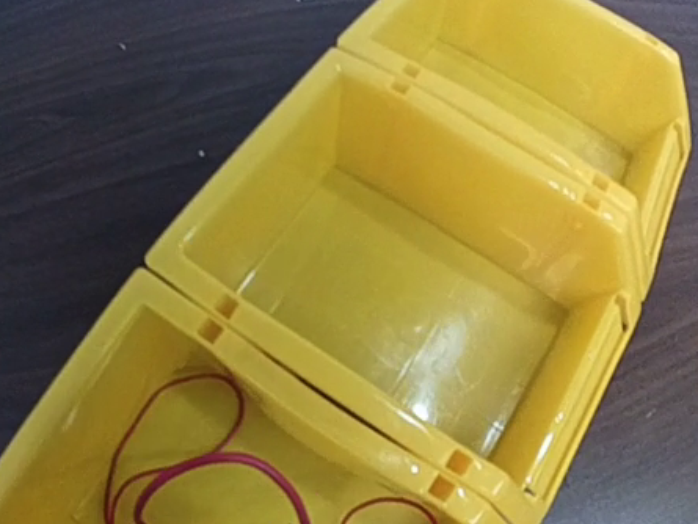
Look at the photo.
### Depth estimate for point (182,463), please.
20.9 centimeters

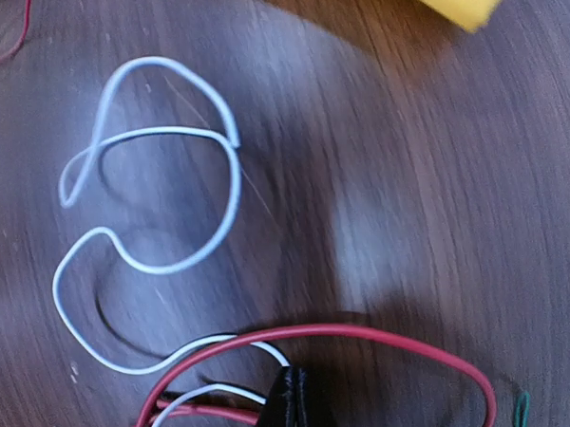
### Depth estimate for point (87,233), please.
10.0 centimeters

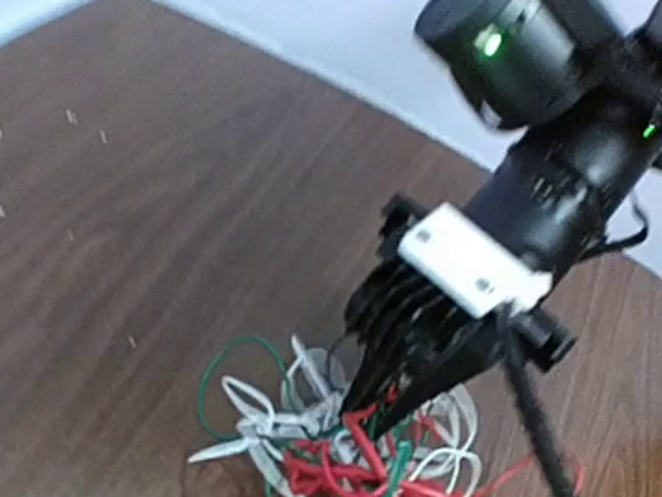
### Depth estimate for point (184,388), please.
33.4 centimeters

